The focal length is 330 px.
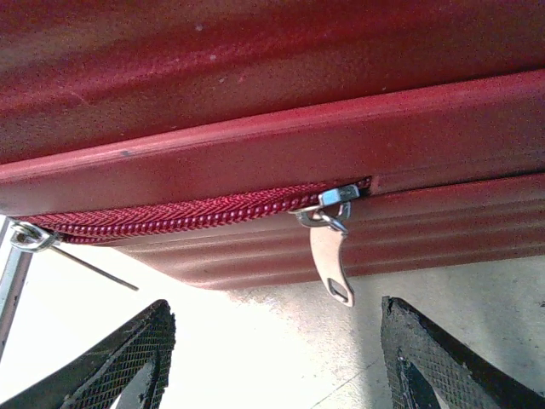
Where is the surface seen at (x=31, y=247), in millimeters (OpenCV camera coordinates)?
(-59, 11, 81)

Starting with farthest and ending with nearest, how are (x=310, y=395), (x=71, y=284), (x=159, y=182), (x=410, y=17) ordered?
(x=71, y=284)
(x=310, y=395)
(x=159, y=182)
(x=410, y=17)

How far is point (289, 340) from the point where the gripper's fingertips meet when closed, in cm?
9.0

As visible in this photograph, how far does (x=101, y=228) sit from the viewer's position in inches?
2.98

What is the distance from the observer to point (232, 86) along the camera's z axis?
51mm

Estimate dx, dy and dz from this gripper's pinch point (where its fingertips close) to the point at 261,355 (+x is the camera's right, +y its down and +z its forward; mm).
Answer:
(-8, 48, 80)

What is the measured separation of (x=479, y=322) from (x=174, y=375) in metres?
0.159

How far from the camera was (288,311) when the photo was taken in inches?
7.20

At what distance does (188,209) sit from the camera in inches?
2.86

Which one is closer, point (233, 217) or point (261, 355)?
point (233, 217)

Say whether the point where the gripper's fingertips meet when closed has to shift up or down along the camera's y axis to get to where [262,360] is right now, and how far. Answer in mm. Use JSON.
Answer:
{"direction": "down", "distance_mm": 50}

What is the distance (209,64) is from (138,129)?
0.061 ft

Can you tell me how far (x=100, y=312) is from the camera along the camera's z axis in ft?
0.691

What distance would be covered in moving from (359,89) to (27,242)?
3.26 inches

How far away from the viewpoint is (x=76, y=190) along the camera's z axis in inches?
2.66

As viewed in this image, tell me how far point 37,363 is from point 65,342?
0.021 meters

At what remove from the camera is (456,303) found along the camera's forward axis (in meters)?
0.164

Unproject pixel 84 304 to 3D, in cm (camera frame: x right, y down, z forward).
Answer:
(-12.3, 6.7, 21.6)

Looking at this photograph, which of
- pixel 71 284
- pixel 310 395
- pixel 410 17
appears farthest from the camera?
pixel 71 284

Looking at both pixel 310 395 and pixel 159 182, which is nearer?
pixel 159 182

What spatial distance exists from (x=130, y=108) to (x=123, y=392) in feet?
0.187

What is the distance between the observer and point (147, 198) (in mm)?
71

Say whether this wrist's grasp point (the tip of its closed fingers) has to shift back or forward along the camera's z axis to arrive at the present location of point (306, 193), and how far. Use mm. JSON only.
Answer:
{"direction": "back", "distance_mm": 29}

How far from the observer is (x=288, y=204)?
0.221ft

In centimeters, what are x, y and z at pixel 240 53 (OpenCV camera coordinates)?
(-0.4, -2.1, 4.7)

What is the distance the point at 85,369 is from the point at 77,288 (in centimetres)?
19.3

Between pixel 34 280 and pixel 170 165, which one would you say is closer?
pixel 170 165
